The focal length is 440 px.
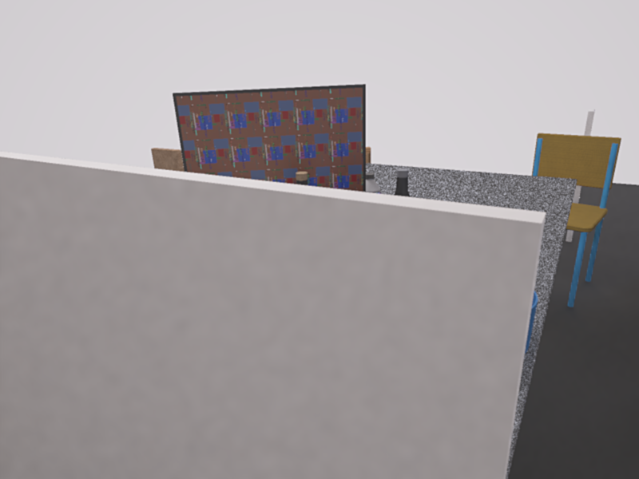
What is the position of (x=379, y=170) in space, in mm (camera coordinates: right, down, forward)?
(295, -338, 2163)

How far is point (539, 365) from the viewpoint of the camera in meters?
1.955

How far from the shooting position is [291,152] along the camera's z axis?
125.9cm

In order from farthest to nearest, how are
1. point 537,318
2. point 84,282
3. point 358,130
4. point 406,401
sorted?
point 358,130 > point 537,318 > point 84,282 > point 406,401

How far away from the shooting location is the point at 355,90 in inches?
47.58

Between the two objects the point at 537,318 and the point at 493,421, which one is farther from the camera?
the point at 537,318

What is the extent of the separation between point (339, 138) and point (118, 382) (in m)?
0.901

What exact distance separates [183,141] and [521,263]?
1.139 meters

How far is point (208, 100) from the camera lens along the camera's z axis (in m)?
1.195

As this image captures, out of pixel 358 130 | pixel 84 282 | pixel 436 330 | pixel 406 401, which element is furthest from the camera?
pixel 358 130

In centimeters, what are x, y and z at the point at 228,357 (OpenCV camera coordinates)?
(-8.3, 10.8, 40.7)

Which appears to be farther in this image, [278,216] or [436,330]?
[278,216]

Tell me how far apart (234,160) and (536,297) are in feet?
2.796

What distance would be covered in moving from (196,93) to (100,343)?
83.8 centimetres

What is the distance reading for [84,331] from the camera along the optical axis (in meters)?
0.542

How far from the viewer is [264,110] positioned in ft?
3.979

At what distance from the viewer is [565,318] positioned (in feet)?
7.536

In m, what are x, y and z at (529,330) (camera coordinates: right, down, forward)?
(0.359, 0.157, 0.758)

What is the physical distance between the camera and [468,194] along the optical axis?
1.714 meters

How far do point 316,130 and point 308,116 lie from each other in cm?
4.3

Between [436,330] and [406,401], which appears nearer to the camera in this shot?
[436,330]

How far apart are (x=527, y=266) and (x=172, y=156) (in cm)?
253.1

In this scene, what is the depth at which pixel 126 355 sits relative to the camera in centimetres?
50.7
